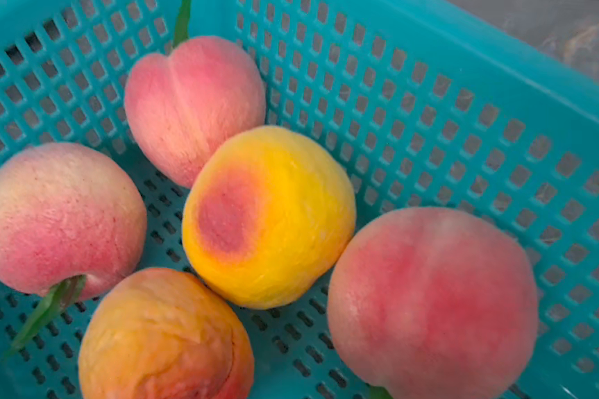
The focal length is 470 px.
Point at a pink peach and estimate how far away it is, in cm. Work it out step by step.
Position in the image: (192, 90)
Endpoints: (139, 145), (245, 53)
Size in the image = √((245 − 139)² + (145 − 53)²) = 140 px
Actual size ≈ 6.8 cm
Distance from the camera = focal length × actual size / size in the image = 470 × 6.8 / 140 = 22.8 cm
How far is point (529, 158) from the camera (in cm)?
17.2
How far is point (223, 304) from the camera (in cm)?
19.6
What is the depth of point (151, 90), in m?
0.223
